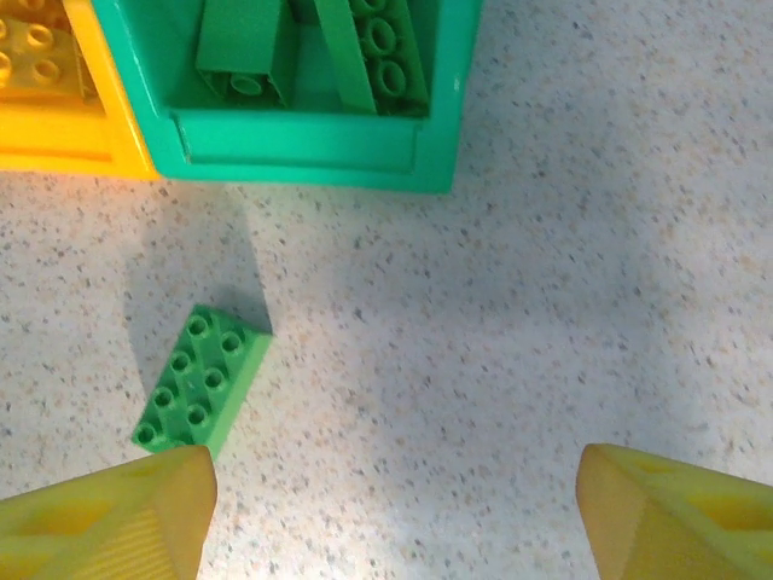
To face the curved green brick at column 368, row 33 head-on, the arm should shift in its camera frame up.
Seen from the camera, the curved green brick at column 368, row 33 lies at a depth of 18.4 centimeters.
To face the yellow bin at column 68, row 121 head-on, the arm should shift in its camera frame up.
